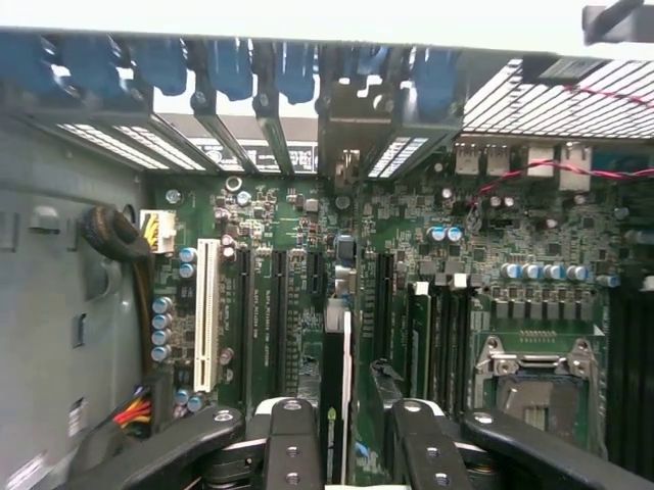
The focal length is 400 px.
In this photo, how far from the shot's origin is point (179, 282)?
9.28 inches

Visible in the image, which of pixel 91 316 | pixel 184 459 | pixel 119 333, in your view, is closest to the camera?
pixel 184 459

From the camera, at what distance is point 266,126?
0.142m

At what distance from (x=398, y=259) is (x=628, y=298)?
0.468 feet

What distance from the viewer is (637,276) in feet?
0.786

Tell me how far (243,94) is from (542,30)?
8.2 centimetres

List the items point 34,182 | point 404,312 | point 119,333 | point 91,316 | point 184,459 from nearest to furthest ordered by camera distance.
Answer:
point 184,459
point 34,182
point 91,316
point 119,333
point 404,312

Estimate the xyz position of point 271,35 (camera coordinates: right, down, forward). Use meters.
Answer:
(-0.012, -0.048, 0.088)

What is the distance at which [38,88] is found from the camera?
0.407 feet

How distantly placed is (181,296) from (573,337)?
0.237 metres

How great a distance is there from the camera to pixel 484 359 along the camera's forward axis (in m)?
0.240

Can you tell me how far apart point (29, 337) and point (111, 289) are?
54 mm

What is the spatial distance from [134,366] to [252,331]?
0.070m

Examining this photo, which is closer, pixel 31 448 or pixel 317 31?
pixel 317 31

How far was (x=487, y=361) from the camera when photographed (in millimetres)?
240

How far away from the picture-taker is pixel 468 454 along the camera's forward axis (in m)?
0.093

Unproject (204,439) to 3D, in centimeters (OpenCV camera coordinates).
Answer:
(-2.7, 4.2, 8.8)

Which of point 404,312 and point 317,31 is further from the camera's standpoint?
point 404,312

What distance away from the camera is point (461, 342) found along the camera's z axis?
23.7cm

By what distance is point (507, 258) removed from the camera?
0.241 meters

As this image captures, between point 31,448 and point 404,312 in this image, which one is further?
point 404,312

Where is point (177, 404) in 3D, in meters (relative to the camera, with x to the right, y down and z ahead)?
(-0.086, 0.090, 0.231)

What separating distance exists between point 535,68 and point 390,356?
6.85 inches
